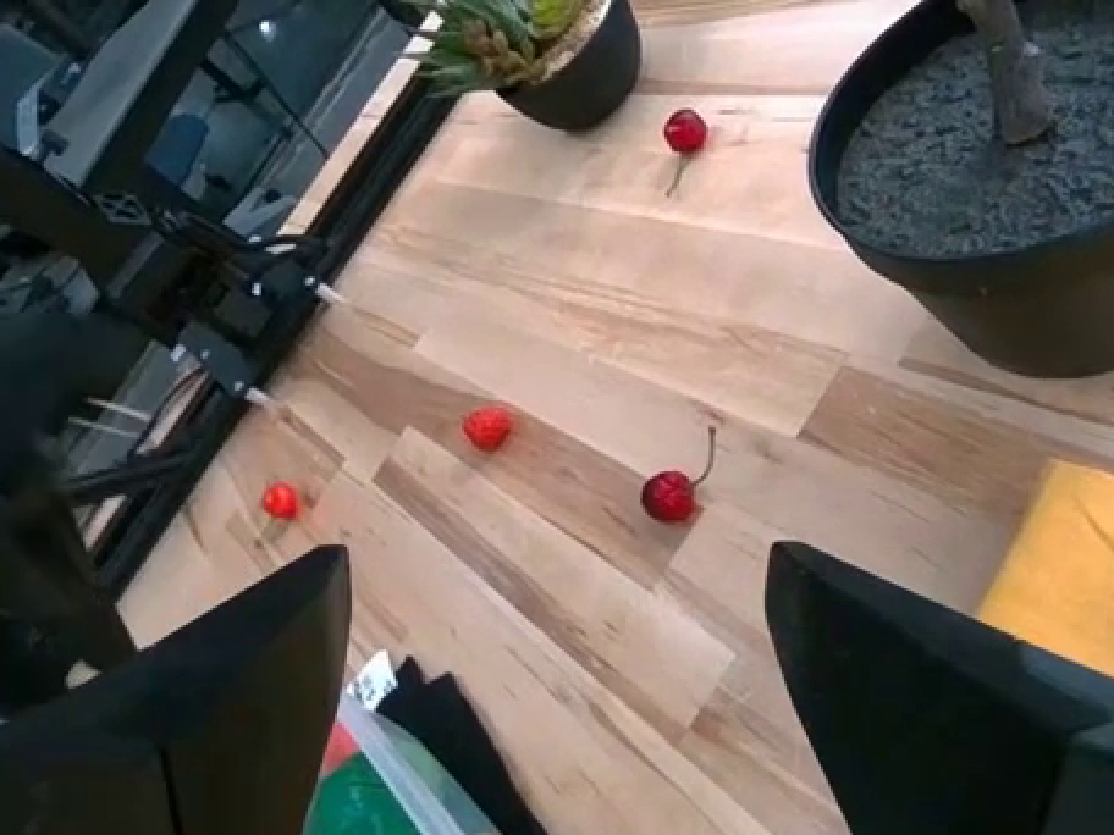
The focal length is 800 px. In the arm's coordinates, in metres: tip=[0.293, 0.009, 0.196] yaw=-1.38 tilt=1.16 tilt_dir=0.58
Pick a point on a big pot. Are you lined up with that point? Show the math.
Big pot: pixel (1061, 306)
Going straight down, the gripper lands at: (992, 824)
Error right in the picture ~ 0.076 m
Error up in the picture ~ 0.116 m
Picture right, in the arm's axes = (cos(yaw), sin(yaw)) = (cos(-1.38), sin(-1.38)) = (0.190, -0.982)
Picture up, in the arm's axes = (-sin(yaw), cos(yaw)) = (0.982, 0.190)
Move = error right * picture right + error up * picture up = 0.076 * (0.190, -0.982) + 0.116 * (0.982, 0.190) = (0.128, -0.053) m
New position = tip + move = (0.293, 0.009) + (0.128, -0.053) = (0.421, -0.044) m
Length of the move = sqrt(0.128**2 + (-0.053)**2) = 0.139 m
Lined up (within 0.02 m)? 0.139 >= 0.02, so no
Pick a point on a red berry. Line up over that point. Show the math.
Red berry: pixel (487, 426)
Going straight down, the gripper lands at: (992, 824)
Error right in the picture ~ -0.172 m
Error up in the picture ~ 0.223 m
Picture right, in the arm's axes = (cos(yaw), sin(yaw)) = (cos(-1.38), sin(-1.38)) = (0.190, -0.982)
Picture up, in the arm's axes = (-sin(yaw), cos(yaw)) = (0.982, 0.190)
Move = error right * picture right + error up * picture up = -0.172 * (0.190, -0.982) + 0.223 * (0.982, 0.190) = (0.186, 0.211) m
New position = tip + move = (0.293, 0.009) + (0.186, 0.211) = (0.479, 0.220) m
Length of the move = sqrt(0.186**2 + 0.211**2) = 0.281 m
Lined up before moving (within 0.02 m)? 0.281 >= 0.02, so no
